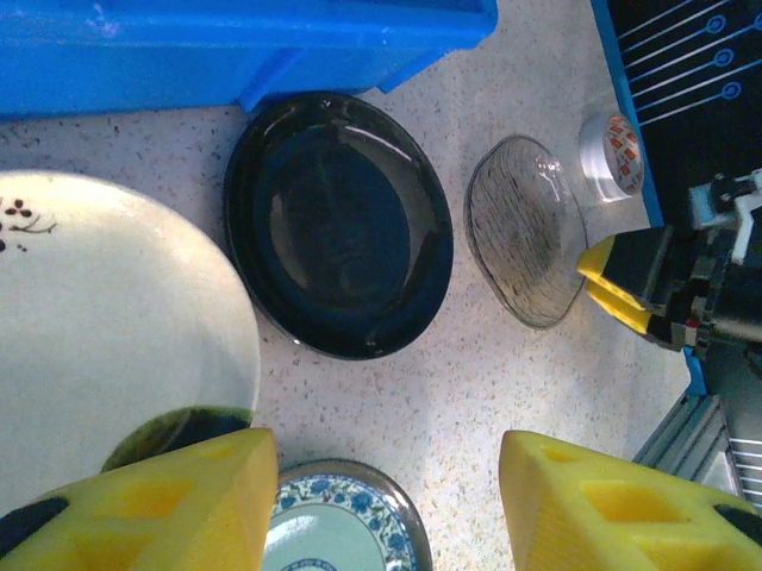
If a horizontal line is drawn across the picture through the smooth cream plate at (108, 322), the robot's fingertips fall below it.
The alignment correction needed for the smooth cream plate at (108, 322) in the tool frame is 0.118 m left and 0.029 m down.
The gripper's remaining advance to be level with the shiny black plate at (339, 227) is 0.185 m.
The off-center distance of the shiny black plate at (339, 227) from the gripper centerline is 0.028 m left.
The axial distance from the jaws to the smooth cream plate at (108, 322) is 0.096 m.
